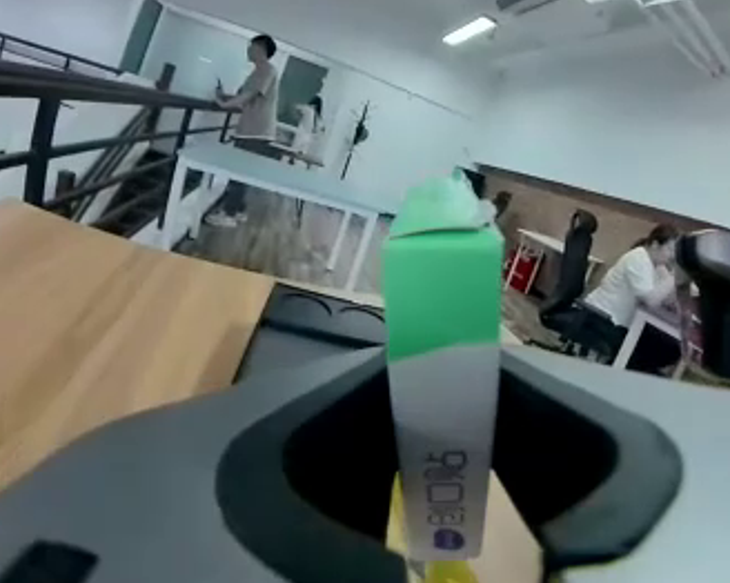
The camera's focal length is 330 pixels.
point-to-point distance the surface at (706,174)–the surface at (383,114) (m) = 4.37
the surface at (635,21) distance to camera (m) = 1.90
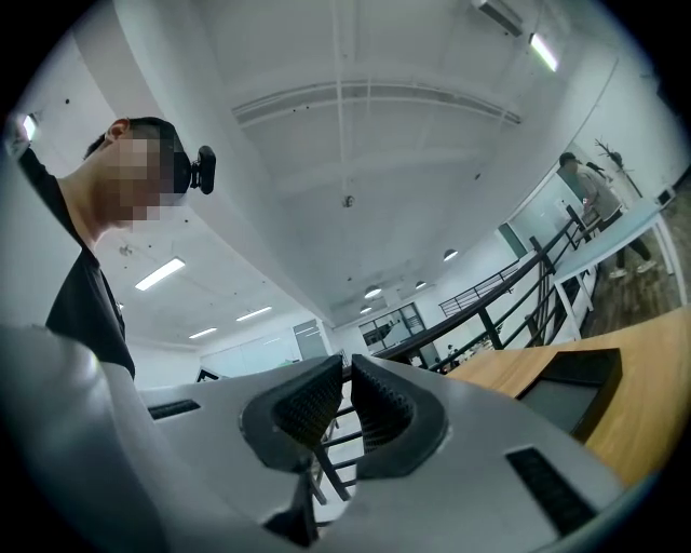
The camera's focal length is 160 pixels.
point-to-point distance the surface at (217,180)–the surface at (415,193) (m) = 3.87
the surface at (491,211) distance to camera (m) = 4.10
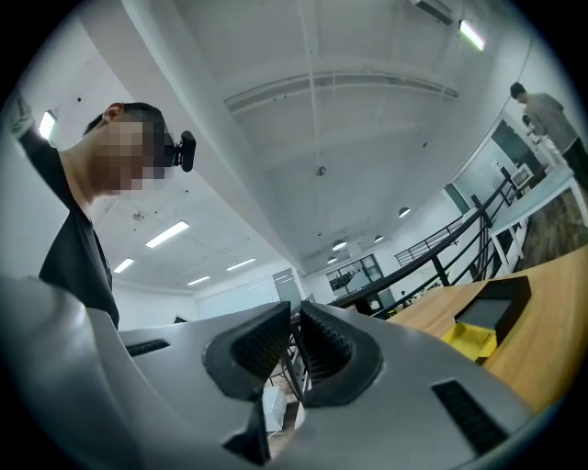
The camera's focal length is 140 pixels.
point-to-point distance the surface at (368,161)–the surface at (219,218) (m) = 4.41
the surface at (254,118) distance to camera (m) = 1.73
